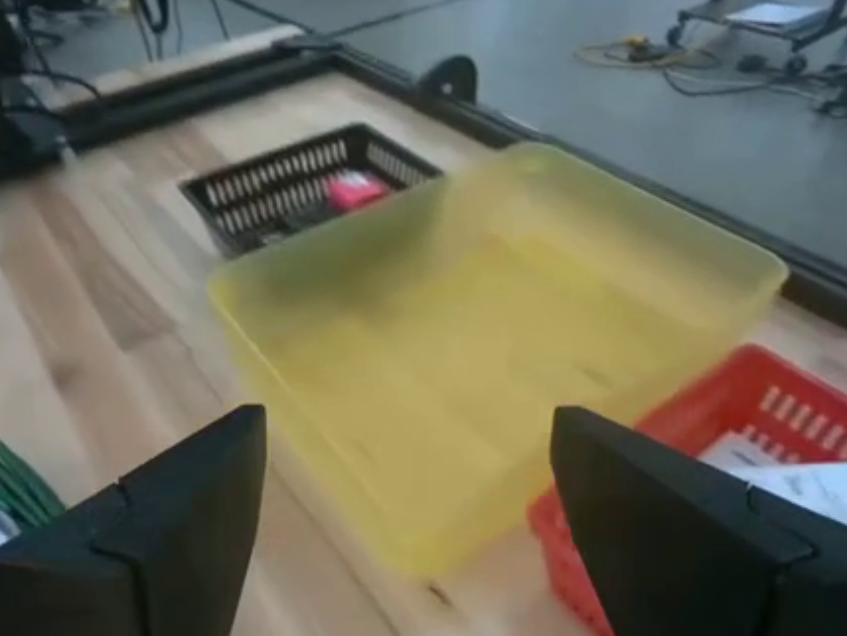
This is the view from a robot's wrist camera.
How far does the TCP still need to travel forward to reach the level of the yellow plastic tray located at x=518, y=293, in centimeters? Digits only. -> 30.4
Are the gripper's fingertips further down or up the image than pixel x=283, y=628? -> up
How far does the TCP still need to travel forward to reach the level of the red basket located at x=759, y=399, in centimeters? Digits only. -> 17.1
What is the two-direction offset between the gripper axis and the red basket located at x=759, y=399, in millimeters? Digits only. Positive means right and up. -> [181, -85]
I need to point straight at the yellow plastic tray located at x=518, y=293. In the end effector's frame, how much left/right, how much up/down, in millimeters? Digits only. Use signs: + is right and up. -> [99, -77]
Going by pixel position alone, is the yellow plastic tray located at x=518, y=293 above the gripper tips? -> yes
